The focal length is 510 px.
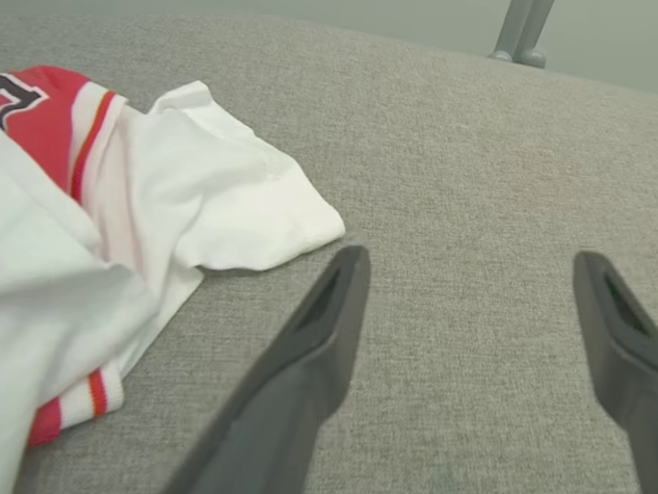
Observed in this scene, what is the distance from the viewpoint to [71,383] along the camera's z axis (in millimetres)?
157

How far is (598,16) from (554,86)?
391mm

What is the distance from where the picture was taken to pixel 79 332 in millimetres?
158

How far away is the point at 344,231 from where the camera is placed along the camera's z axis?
20.8cm

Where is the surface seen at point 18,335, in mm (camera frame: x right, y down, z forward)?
(-76, 22, 145)

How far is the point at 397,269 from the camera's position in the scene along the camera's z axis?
20.5 centimetres

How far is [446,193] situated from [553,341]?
8.7 centimetres

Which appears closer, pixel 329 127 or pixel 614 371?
pixel 614 371

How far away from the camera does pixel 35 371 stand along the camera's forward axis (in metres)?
0.15

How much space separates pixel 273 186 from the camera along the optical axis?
0.720ft

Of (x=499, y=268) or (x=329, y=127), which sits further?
(x=329, y=127)

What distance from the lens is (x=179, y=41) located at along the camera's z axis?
310mm

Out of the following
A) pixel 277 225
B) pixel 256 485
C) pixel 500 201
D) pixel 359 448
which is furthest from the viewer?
pixel 500 201

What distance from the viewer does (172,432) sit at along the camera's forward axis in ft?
0.53

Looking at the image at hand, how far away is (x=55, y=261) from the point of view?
0.14 metres

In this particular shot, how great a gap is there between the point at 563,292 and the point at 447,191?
73mm

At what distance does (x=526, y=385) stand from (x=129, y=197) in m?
0.15

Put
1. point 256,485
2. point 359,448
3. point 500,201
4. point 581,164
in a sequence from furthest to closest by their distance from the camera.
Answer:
point 581,164 → point 500,201 → point 359,448 → point 256,485

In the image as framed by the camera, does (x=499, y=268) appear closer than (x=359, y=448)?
No

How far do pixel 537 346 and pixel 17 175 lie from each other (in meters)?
0.18

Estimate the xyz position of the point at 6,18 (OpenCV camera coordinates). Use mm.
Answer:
(-173, -125, 312)

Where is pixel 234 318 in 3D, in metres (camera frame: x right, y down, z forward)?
(-0.031, 0.025, 0.186)

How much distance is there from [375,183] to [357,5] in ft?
1.51
